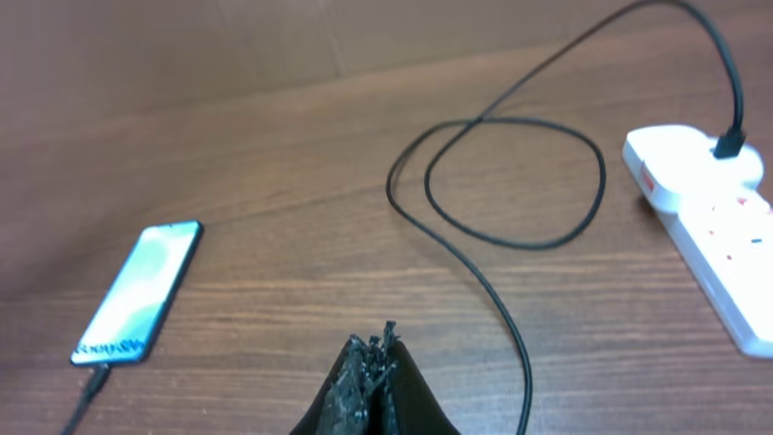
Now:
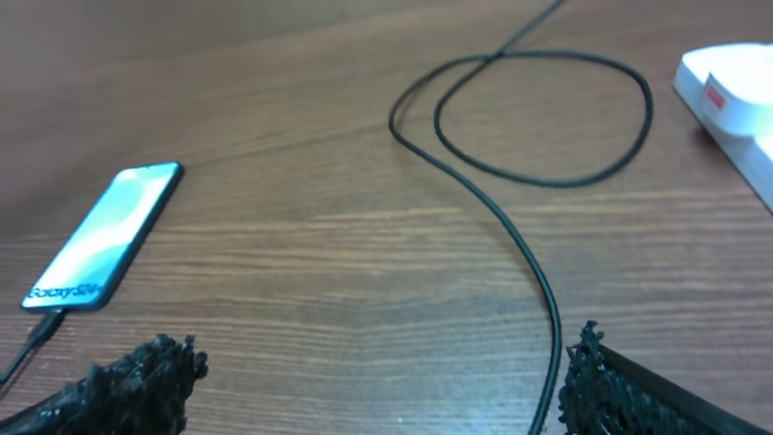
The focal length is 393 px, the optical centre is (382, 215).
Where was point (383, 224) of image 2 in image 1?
[385, 282]
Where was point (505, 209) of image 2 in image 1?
[484, 270]
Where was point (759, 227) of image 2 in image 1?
[682, 286]
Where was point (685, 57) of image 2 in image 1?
[629, 135]
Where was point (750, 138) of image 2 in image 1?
[675, 214]
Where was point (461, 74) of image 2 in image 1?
[447, 138]
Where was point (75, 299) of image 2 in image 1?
[120, 354]
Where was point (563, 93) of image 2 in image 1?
[533, 160]
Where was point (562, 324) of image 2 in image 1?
[532, 371]
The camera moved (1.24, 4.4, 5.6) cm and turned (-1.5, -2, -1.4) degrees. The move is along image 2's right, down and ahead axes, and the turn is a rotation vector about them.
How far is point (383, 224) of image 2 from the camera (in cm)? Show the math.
In image 1: (385, 282)
Lens distortion: small
Corrected for the turn = (385, 282) rotated by (1.5, 2, 1.4) degrees = (397, 272)
Parallax in y = 272 - 224 = 48 px
Pixels from centre = 272 - 215 = 57 px
Depth = (focal length * move down - pixels from centre * move ahead) / parallax = (393 * 4.4 - 57 * 5.6) / 48 = (1729.2 - 319.2) / 48 = 1410 / 48 = 29.4 cm
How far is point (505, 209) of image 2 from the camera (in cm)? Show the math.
In image 1: (484, 270)
Lens distortion: small
Corrected for the turn = (484, 270) rotated by (1.5, 2, 1.4) degrees = (497, 263)
Parallax in y = 263 - 209 = 54 px
Pixels from centre = 263 - 215 = 48 px
Depth = (focal length * move down - pixels from centre * move ahead) / parallax = (393 * 4.4 - 48 * 5.6) / 54 = (1729.2 - 268.8) / 54 = 1460.4 / 54 = 27.0 cm
